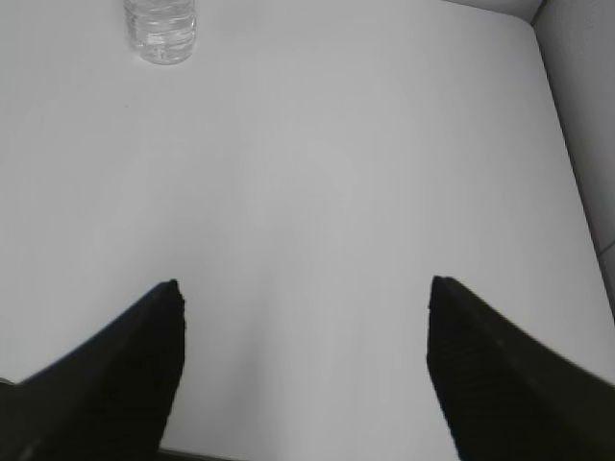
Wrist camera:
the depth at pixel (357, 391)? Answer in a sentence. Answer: Looking through the camera, pixel (357, 391) is about 346 millimeters away.
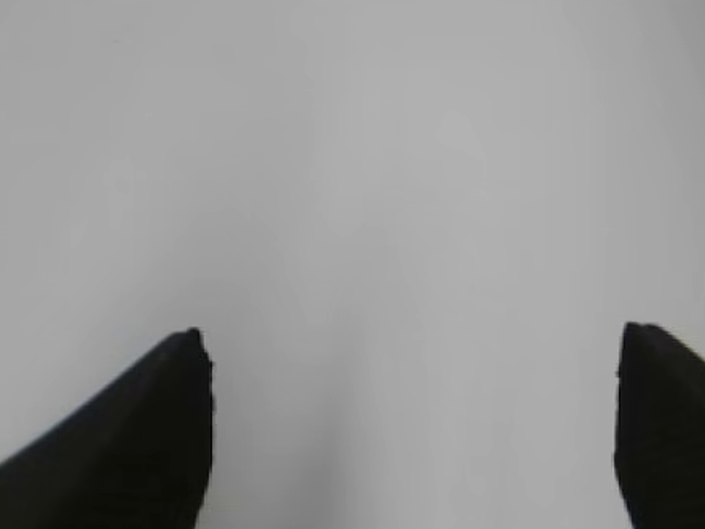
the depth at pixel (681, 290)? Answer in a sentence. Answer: Looking through the camera, pixel (681, 290) is about 424 millimeters away.
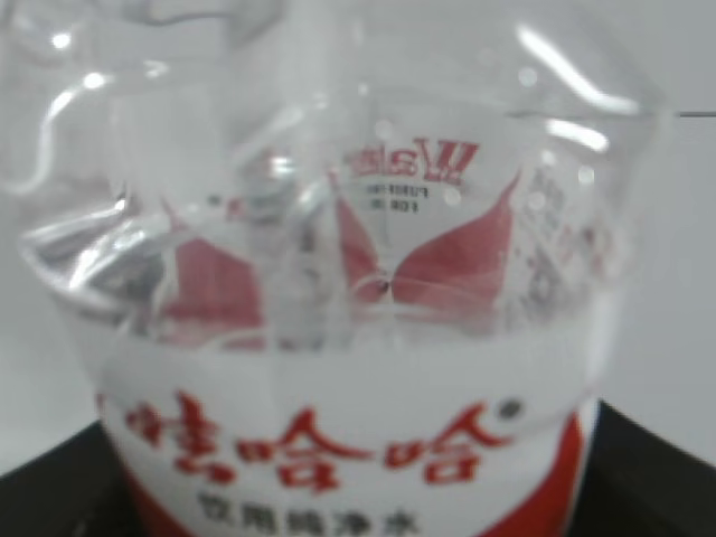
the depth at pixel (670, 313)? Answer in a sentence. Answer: Looking through the camera, pixel (670, 313) is about 271 millimeters away.
